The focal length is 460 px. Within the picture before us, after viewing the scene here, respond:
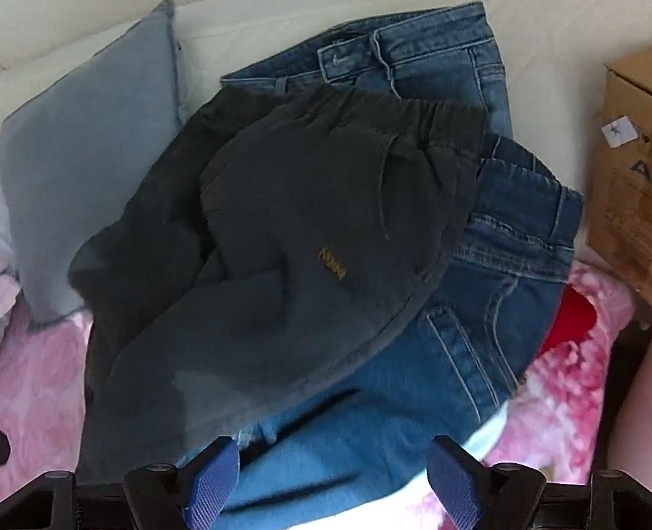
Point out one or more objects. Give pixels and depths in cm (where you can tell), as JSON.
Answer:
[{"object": "white headboard", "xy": [392, 5]}, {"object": "red cloth", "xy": [568, 323], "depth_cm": 39.8}]

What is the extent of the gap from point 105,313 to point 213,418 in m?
0.15

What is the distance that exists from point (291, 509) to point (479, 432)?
0.533 ft

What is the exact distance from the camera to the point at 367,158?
33.2 cm

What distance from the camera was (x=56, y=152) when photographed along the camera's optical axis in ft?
1.92

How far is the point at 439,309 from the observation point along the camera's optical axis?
332mm

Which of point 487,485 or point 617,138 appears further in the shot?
point 617,138

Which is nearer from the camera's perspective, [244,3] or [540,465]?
[540,465]

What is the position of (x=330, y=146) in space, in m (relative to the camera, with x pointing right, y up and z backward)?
(0.004, 0.090, -0.347)

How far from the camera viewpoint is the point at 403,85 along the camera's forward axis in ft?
1.32

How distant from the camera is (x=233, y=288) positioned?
12.55 inches

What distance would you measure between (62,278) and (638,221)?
2.442 feet

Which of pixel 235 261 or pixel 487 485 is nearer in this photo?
pixel 487 485

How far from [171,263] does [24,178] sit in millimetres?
427

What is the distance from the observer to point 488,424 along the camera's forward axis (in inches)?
13.92

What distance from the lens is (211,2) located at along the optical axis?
572mm

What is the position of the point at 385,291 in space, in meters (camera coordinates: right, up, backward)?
(0.038, -0.017, -0.300)

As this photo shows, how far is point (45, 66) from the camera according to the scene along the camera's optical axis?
2.746ft
